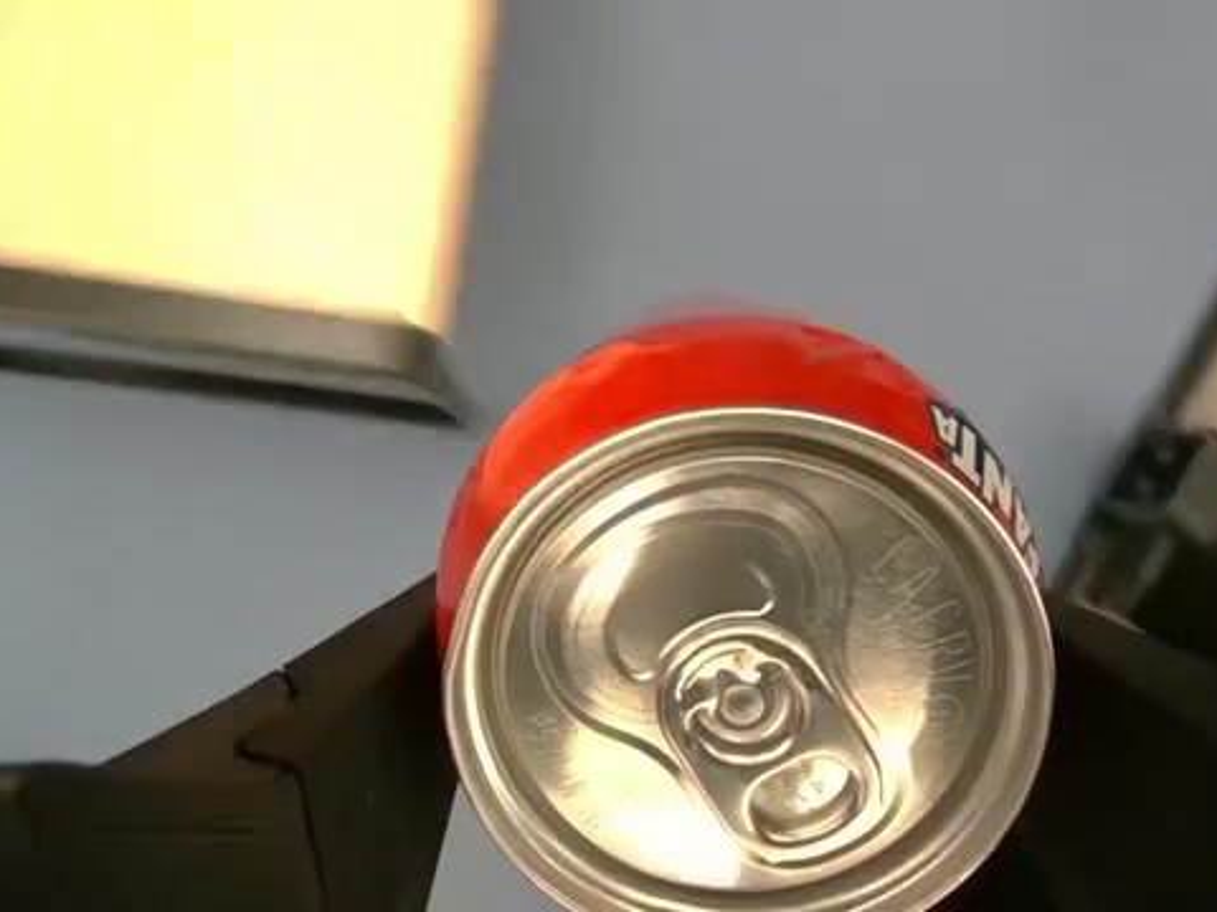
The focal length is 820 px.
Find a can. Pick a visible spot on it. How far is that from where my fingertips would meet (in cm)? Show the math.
Where the fingertips would meet: at (724, 608), depth ~ 11.0 cm
Can: at (744, 611), depth ~ 8.2 cm
Forward = object depth - fingertip depth = 8.2 - 11.0 = -2.8 cm
Right of the fingertips ~ -0.1 cm
Down from the fingertips ~ -0.4 cm
Straight-line distance = sqrt(forward**2 + right**2 + down**2) = sqrt((-2.8)**2 + (-0.1)**2 + (-0.4)**2) = 2.8 cm
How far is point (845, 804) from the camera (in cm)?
8.4
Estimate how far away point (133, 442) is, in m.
0.348
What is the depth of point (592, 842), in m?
0.084
